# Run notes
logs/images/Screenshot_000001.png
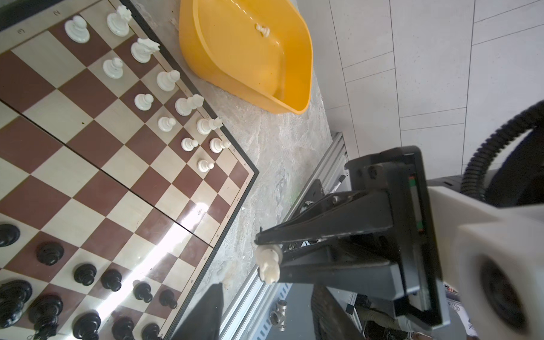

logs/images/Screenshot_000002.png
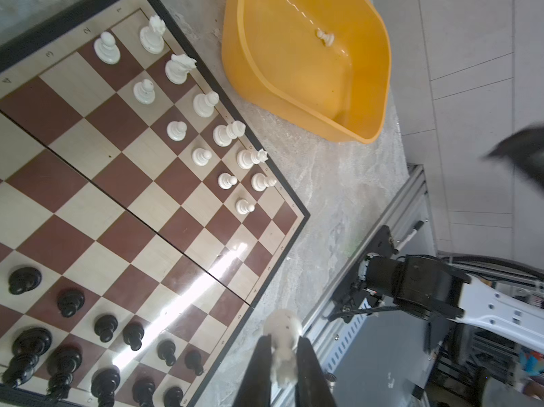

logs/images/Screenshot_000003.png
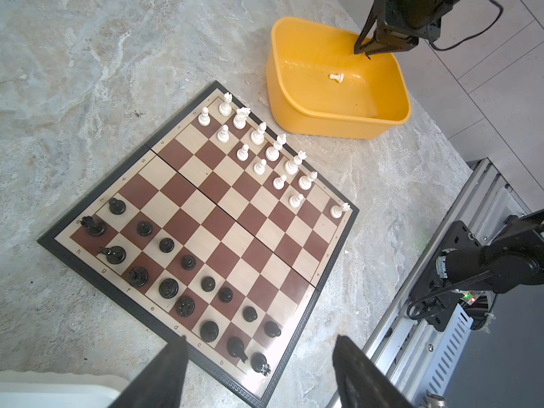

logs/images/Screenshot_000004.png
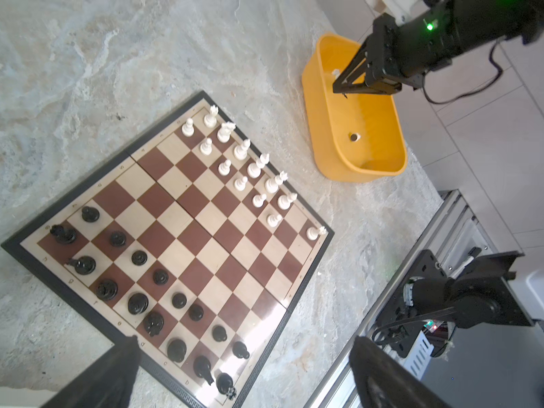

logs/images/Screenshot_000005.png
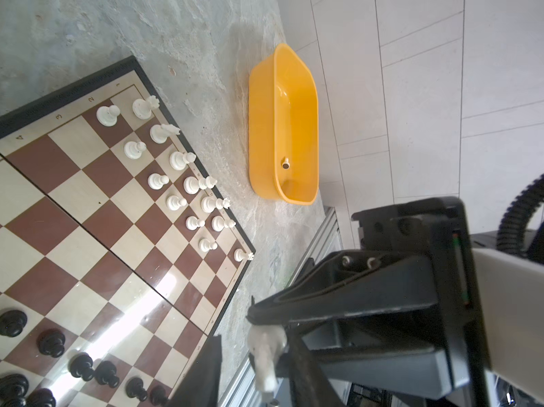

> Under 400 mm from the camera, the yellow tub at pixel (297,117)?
No.
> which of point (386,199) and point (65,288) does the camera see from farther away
Point (386,199).
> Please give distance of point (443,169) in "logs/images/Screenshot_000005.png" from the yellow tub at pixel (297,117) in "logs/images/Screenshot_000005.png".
366 mm.
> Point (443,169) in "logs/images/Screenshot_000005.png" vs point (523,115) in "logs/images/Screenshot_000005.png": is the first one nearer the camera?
No.
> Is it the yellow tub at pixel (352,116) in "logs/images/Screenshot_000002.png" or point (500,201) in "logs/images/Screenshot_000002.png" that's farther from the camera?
Point (500,201) in "logs/images/Screenshot_000002.png".
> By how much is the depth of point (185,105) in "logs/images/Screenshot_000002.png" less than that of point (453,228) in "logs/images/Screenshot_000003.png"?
217 mm.
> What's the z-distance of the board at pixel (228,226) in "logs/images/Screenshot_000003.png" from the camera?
288 mm.
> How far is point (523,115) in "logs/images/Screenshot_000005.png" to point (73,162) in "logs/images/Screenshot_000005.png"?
711 mm.
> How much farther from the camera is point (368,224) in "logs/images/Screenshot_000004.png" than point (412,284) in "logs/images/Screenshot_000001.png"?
336 mm.
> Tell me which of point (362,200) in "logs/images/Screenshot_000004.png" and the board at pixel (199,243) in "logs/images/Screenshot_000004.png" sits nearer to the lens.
The board at pixel (199,243) in "logs/images/Screenshot_000004.png".
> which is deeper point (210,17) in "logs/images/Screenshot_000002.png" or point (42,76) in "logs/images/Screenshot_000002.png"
Point (210,17) in "logs/images/Screenshot_000002.png".
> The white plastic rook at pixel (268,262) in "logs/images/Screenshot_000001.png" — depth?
112 mm.
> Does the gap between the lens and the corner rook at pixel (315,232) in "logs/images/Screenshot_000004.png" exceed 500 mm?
No.
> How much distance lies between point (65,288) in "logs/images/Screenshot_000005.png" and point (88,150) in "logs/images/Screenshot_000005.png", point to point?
112 mm.
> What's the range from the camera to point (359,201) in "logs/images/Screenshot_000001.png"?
114 mm.
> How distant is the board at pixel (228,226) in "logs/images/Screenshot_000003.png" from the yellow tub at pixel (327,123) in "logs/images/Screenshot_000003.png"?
210 mm.
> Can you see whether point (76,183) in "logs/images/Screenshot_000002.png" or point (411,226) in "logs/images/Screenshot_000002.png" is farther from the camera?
Point (411,226) in "logs/images/Screenshot_000002.png".
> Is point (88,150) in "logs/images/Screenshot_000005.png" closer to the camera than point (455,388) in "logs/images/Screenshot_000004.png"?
Yes.
